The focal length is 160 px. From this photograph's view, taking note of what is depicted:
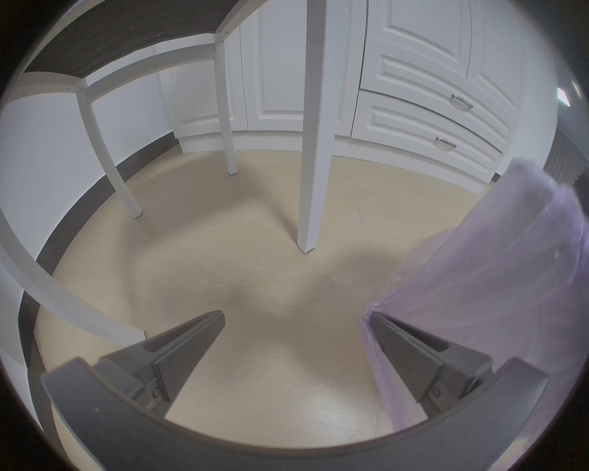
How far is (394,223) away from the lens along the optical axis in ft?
1.135

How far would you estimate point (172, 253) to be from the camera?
0.274 metres

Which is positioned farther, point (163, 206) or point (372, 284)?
point (163, 206)

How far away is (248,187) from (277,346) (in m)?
0.387

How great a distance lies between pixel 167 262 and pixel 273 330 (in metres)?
0.243

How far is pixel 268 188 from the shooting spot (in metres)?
0.424

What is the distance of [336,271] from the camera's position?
26.3 centimetres

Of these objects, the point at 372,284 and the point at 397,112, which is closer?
the point at 372,284

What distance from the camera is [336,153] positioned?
0.593 metres

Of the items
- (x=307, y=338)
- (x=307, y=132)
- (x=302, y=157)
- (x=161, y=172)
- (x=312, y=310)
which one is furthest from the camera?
(x=161, y=172)

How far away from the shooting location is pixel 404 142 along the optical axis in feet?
1.574

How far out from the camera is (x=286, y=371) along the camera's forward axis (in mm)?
165

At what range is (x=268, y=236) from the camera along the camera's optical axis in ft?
1.020

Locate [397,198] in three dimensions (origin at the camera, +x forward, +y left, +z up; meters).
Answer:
(0.418, -0.308, 0.115)

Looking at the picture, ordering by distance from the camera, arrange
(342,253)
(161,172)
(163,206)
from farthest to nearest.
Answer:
(161,172) > (163,206) > (342,253)

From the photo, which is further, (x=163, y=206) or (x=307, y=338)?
(x=163, y=206)

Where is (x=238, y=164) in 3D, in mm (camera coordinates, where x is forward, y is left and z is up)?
(528, 202, 261)

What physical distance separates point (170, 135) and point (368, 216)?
3.754ft

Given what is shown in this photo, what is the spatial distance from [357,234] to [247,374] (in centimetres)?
31.1

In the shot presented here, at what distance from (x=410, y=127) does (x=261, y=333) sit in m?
0.755

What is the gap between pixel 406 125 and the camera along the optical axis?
43.1cm

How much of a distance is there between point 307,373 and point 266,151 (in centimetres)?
70.6

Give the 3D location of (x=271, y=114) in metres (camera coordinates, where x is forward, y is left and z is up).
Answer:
(0.500, 0.087, 0.453)
